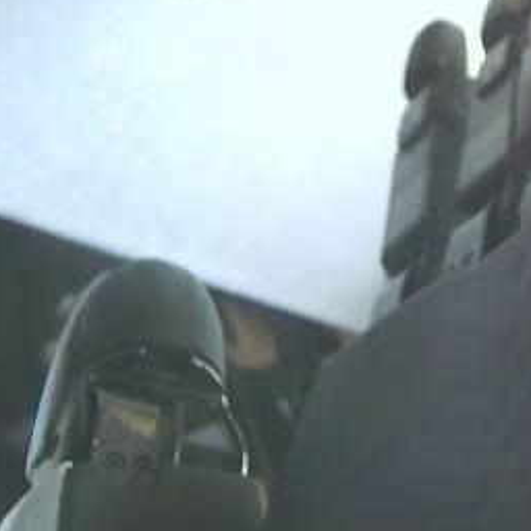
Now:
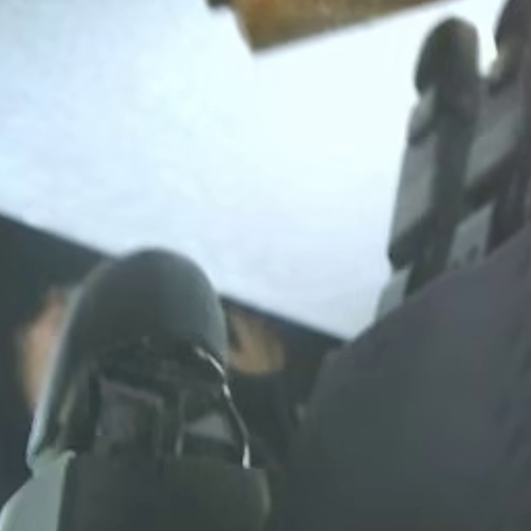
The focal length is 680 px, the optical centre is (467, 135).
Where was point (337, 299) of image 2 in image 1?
[306, 277]
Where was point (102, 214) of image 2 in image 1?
[53, 193]
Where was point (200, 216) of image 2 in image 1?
[155, 192]
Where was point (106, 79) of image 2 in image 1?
[45, 48]
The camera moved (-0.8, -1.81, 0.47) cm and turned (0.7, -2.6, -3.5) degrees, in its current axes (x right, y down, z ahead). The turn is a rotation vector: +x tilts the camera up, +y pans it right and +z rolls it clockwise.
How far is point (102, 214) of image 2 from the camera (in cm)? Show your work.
Match in image 1: (53, 193)
Lens distortion: small
Without the rotation = (53, 193) rotated by (-0.7, 2.6, 3.5) degrees = (91, 176)
Parallax in y = 176 - 214 = -38 px
Pixels from centre = 176 - 135 = 41 px
Depth = (focal length * move down - pixels from centre * move ahead) / parallax = (680 * (-1.81) - 41 * 0.47) / (-38) = (-1230.8 - 19.27) / (-38) = -1250.07 / (-38) = 32.9 cm
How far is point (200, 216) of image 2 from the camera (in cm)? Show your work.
Match in image 1: (155, 192)
Lens distortion: small
Without the rotation = (155, 192) rotated by (-0.7, 2.6, 3.5) degrees = (188, 181)
Parallax in y = 181 - 216 = -35 px
Pixels from centre = 181 - 135 = 46 px
Depth = (focal length * move down - pixels from centre * move ahead) / parallax = (680 * (-1.81) - 46 * 0.47) / (-35) = (-1230.8 - 21.62) / (-35) = -1252.42 / (-35) = 35.8 cm
